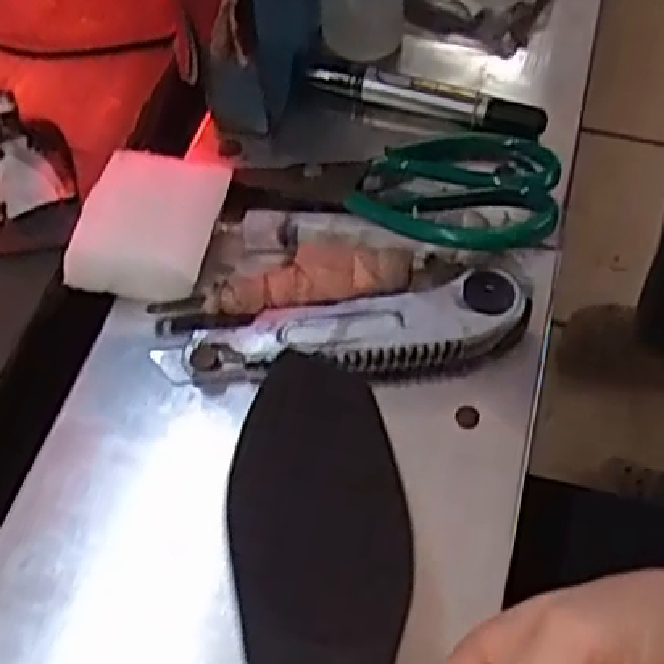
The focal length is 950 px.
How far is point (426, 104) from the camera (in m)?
0.505
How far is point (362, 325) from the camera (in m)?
0.412
